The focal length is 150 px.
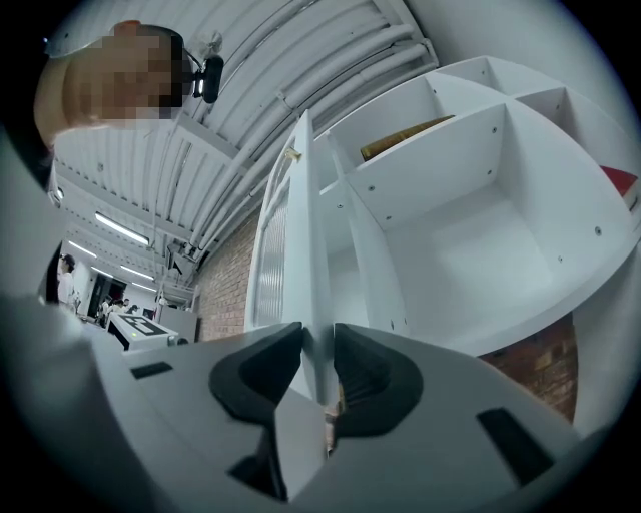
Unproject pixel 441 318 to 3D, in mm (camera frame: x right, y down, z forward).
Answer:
(282, 153, 284)

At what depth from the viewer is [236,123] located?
41.68 inches

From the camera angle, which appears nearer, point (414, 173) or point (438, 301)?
point (414, 173)

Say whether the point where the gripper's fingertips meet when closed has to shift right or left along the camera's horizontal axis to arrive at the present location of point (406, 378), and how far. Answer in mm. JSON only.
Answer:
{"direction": "right", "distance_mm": 42}

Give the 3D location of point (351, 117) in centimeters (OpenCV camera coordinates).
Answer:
(10.1, -45.5, 40.4)

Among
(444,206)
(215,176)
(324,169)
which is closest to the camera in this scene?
(444,206)

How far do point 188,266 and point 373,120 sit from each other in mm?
3902

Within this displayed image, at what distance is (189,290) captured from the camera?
2.177m

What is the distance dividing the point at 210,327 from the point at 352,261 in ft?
5.751

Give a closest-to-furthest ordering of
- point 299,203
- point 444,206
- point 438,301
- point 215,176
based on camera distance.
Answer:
point 299,203 < point 438,301 < point 444,206 < point 215,176

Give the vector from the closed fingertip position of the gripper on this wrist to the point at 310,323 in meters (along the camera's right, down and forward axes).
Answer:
(-0.001, 0.003, 0.009)

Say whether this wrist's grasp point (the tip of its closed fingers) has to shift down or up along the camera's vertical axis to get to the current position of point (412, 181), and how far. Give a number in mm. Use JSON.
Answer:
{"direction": "up", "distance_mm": 211}

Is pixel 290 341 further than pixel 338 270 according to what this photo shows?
No

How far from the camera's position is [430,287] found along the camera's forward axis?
1.066 feet

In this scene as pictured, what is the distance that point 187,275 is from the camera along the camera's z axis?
308.4 cm

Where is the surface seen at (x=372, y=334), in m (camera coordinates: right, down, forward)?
(0.032, 0.050, 0.085)

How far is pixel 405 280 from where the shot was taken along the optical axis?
14.59 inches

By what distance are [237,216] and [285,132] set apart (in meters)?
1.193

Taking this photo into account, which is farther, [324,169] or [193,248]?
[193,248]

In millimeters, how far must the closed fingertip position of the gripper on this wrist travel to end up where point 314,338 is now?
14

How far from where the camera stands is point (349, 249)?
492 mm

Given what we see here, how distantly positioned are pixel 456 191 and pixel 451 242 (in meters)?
0.139

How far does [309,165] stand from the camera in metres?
0.188

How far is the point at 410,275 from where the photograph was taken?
367mm

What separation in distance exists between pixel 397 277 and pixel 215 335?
1.640m

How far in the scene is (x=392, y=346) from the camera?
68 mm

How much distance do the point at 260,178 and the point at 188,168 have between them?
3.384ft
